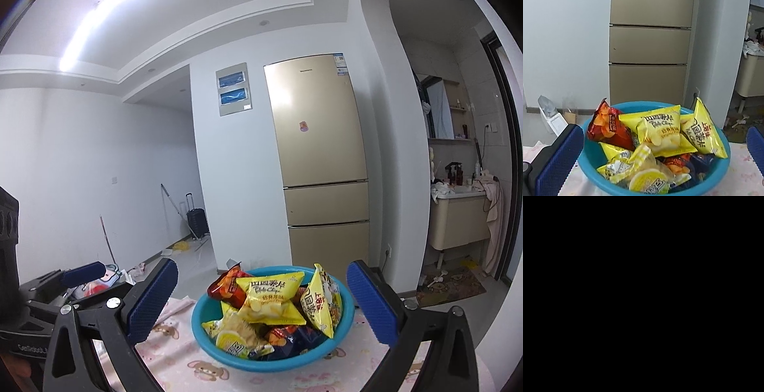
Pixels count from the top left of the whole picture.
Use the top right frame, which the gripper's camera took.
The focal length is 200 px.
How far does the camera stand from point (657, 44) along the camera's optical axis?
122.4cm

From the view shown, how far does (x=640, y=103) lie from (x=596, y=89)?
54.52 inches

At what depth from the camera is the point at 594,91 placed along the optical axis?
6.224 feet

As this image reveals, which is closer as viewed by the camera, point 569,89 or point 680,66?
point 680,66

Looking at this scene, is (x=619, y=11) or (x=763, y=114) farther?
(x=763, y=114)

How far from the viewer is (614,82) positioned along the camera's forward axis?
4.326 ft

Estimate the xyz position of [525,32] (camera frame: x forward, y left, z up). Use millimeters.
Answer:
(1535, 1129, 558)

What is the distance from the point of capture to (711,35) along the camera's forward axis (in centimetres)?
142.9

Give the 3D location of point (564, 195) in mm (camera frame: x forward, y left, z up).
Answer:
(373, 177, -220)

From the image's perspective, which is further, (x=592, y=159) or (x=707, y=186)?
(x=592, y=159)

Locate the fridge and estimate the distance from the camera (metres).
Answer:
[655, 6], 1.108 metres

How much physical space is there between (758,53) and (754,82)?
0.885 feet

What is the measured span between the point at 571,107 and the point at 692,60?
1311 millimetres

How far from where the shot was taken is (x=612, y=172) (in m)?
0.359

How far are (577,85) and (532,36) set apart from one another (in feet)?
2.137

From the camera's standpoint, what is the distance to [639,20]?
1.139 m

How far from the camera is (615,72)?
1.286 meters

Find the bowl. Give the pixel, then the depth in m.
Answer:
[698, 192], 0.306 m

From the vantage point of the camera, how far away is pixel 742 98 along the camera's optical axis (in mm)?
2069
